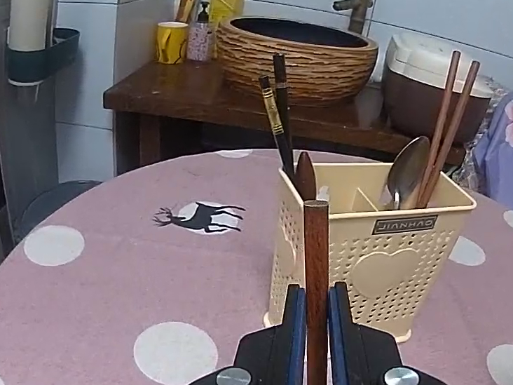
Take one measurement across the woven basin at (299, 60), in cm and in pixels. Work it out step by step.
Physical size ≈ 35.5 cm
Edges: (214, 45), (369, 79)
Size in pixels = √((369 - 214)² + (79 - 45)²) = 159 px
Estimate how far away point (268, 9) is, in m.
1.185
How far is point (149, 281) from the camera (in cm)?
39.3
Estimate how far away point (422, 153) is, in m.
0.346
